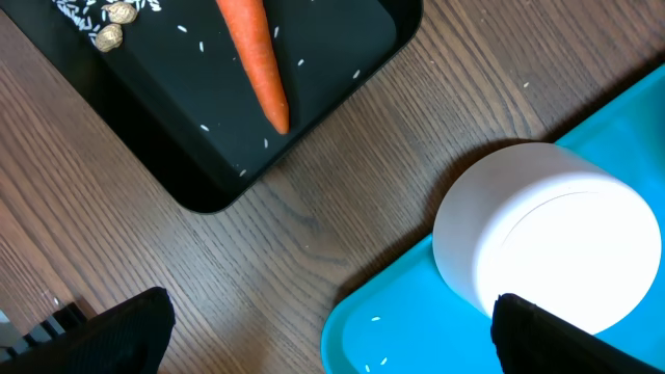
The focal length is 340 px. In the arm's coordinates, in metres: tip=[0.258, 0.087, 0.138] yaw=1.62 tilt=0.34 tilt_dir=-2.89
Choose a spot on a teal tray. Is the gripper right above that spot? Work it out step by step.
Teal tray: at (405, 326)
Where the gripper would land: (346, 210)
Error right in the image ≈ 0.044 m
Error up in the image ≈ -0.084 m
Image right, in the arm's axes = (cos(yaw), sin(yaw)) = (cos(1.62), sin(1.62)) = (-0.049, 0.999)
Image up, in the arm's axes = (-sin(yaw), cos(yaw)) = (-0.999, -0.049)
Move = error right * image right + error up * image up = 0.044 * (-0.049, 0.999) + (-0.084) * (-0.999, -0.049) = (0.082, 0.048) m
New position = tip + move = (0.258, 0.087) + (0.082, 0.048) = (0.340, 0.135) m
Distance to move = sqrt(0.082^2 + 0.048^2) = 0.095 m
Lined up (within 0.02 m)? 0.095 >= 0.02, so no
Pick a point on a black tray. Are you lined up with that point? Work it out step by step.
Black tray: at (160, 87)
Where the gripper would land: (346, 210)
Error right in the image ≈ -0.133 m
Error up in the image ≈ 0.085 m
Image right, in the arm's axes = (cos(yaw), sin(yaw)) = (cos(1.62), sin(1.62)) = (-0.049, 0.999)
Image up, in the arm's axes = (-sin(yaw), cos(yaw)) = (-0.999, -0.049)
Move = error right * image right + error up * image up = -0.133 * (-0.049, 0.999) + 0.085 * (-0.999, -0.049) = (-0.078, -0.137) m
New position = tip + move = (0.258, 0.087) + (-0.078, -0.137) = (0.180, -0.050) m
Distance to move = sqrt((-0.078)^2 + (-0.137)^2) = 0.158 m
Lined up (within 0.02 m)? 0.158 >= 0.02, so no
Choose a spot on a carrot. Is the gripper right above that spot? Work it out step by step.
Carrot: at (257, 63)
Where the gripper would land: (346, 210)
Error right in the image ≈ -0.057 m
Error up in the image ≈ 0.095 m
Image right, in the arm's axes = (cos(yaw), sin(yaw)) = (cos(1.62), sin(1.62)) = (-0.049, 0.999)
Image up, in the arm's axes = (-sin(yaw), cos(yaw)) = (-0.999, -0.049)
Move = error right * image right + error up * image up = -0.057 * (-0.049, 0.999) + 0.095 * (-0.999, -0.049) = (-0.092, -0.062) m
New position = tip + move = (0.258, 0.087) + (-0.092, -0.062) = (0.166, 0.025) m
Distance to move = sqrt((-0.092)^2 + (-0.062)^2) = 0.111 m
Lined up (within 0.02 m)? 0.111 >= 0.02, so no
